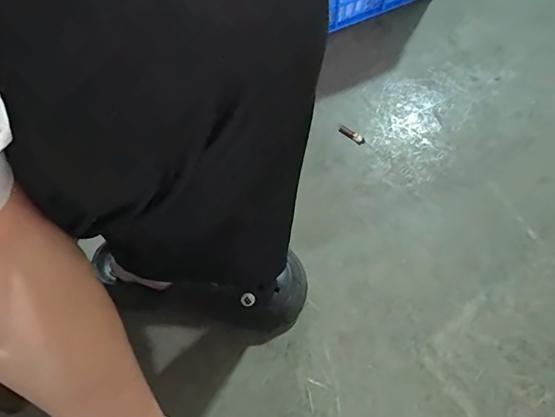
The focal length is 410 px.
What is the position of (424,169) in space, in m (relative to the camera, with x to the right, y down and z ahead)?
(0.217, -0.057, 0.605)

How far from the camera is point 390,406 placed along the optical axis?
0.494 m

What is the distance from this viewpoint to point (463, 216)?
0.584 metres

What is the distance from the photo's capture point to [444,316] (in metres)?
0.532

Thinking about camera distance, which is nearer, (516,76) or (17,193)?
(17,193)

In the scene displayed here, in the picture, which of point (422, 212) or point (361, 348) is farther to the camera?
point (422, 212)

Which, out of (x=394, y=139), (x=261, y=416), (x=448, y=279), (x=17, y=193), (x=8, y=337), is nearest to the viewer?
(x=17, y=193)

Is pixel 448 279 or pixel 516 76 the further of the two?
pixel 516 76

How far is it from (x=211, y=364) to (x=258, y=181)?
304 millimetres

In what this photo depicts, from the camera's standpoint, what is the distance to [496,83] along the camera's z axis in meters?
0.664

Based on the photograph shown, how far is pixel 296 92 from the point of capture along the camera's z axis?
0.228 meters

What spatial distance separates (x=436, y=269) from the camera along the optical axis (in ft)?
1.834

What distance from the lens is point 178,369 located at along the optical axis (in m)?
0.522

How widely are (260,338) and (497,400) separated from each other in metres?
0.298

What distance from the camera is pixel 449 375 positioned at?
50.7 cm

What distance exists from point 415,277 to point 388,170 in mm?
159

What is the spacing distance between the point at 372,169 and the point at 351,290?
18.2cm

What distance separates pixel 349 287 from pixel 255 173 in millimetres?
287

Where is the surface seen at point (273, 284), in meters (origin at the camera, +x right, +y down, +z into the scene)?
(-0.005, 0.088, 0.470)

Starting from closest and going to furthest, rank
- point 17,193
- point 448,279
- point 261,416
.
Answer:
point 17,193 → point 261,416 → point 448,279

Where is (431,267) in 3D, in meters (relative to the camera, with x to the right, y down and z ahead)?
(0.210, 0.081, 0.560)

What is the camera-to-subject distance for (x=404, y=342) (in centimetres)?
52.4

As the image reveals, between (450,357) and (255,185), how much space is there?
0.361 meters
